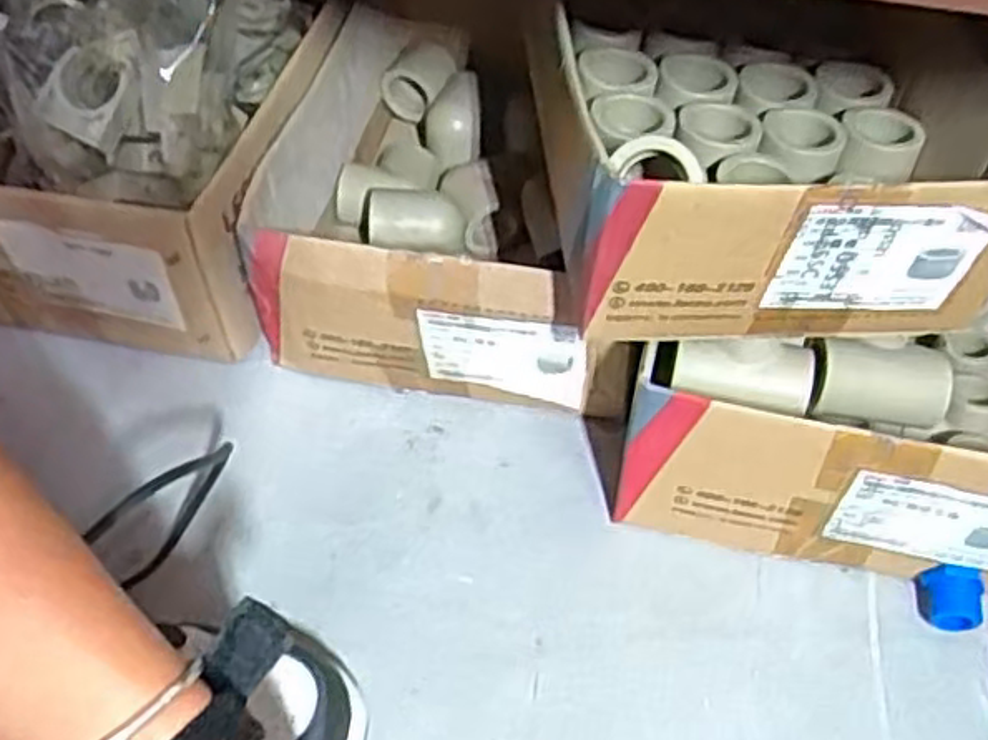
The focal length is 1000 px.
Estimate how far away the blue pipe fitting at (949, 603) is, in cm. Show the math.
Edges: (915, 598), (983, 598)
Actual size ≈ 3.5 cm
Size in the image = 983 - 915 = 68 px
Depth = focal length · actual size / size in the image = 1000 · 3.5 / 68 = 51.5 cm
